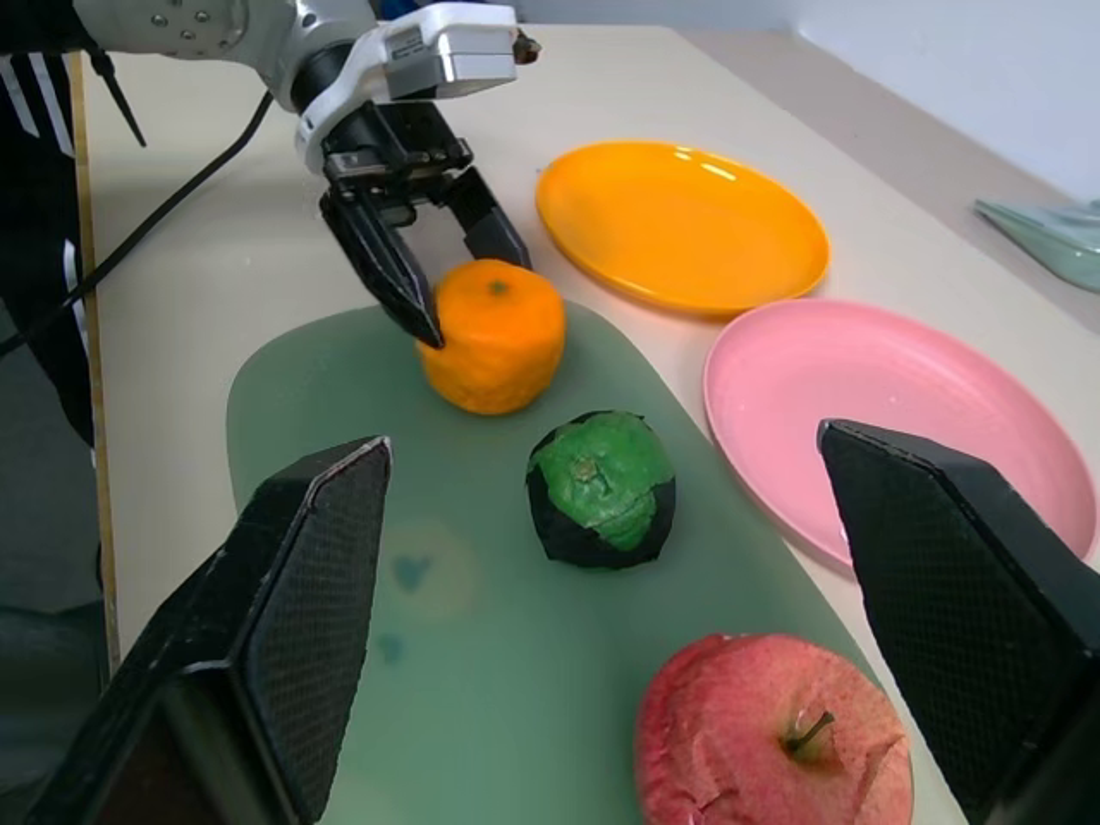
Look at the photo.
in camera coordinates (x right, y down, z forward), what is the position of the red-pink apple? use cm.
(5.7, 8.4, 17.7)

